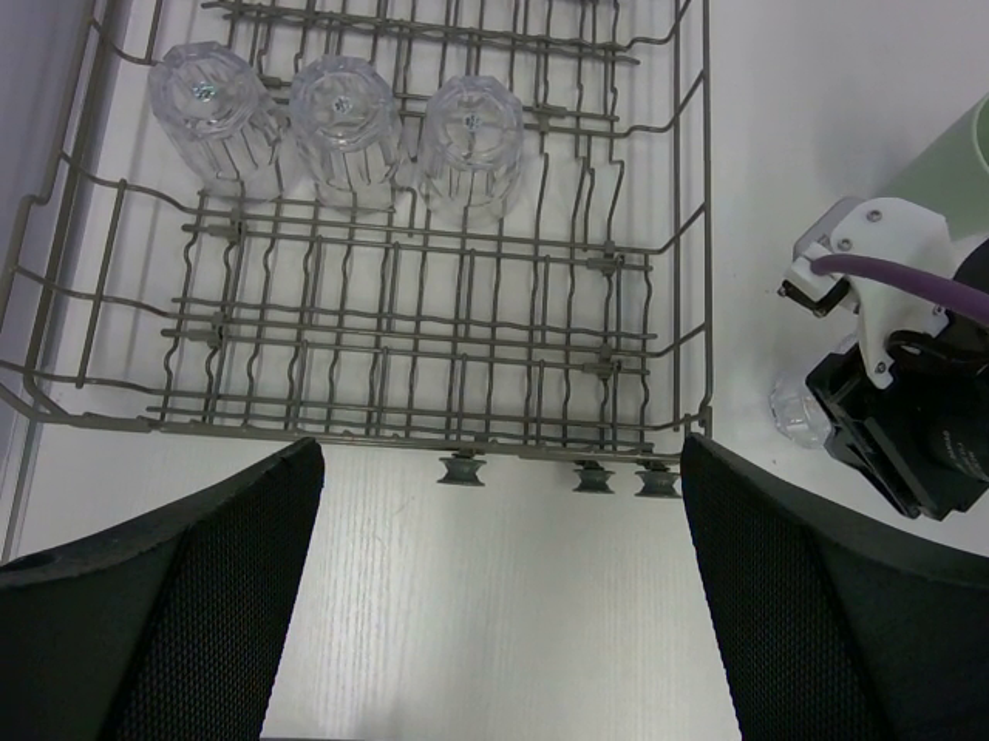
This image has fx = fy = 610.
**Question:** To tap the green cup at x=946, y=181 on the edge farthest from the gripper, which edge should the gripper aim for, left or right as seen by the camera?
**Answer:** right

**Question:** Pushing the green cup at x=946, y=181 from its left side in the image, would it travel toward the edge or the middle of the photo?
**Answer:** the edge

